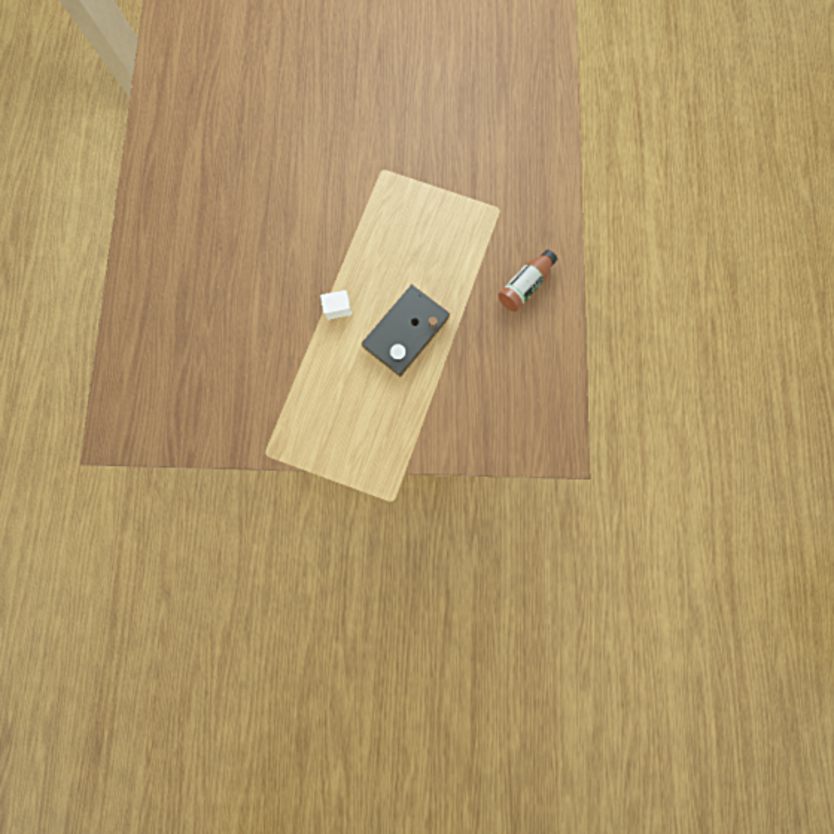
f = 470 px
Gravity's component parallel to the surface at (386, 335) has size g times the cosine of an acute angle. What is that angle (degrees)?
About 90 degrees.

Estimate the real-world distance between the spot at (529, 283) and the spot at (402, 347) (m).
About 0.259 meters.

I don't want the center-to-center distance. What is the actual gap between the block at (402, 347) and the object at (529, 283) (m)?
About 0.098 meters.

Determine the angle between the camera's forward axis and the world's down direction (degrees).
About 9 degrees.

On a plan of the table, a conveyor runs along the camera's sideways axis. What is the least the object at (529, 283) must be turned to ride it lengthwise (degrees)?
About 47 degrees.

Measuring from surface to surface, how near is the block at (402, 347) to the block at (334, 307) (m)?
About 0.057 meters.

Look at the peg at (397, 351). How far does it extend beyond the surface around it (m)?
About 0.012 meters.

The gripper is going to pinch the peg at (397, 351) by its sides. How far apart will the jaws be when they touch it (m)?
About 0.026 meters.

